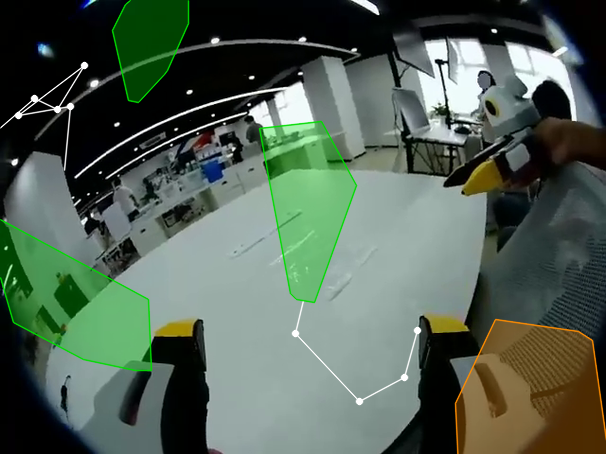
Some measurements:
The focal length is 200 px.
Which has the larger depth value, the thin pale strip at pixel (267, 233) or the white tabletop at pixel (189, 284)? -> The thin pale strip
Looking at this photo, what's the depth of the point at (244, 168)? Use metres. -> 2.551 m
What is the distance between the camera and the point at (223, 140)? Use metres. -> 4.623 m
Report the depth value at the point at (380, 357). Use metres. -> 0.235 m
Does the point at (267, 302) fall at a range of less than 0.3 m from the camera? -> No
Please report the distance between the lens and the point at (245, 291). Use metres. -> 0.440 m
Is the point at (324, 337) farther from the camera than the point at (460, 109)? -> No
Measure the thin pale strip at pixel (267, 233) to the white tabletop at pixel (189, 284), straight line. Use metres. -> 0.310 m
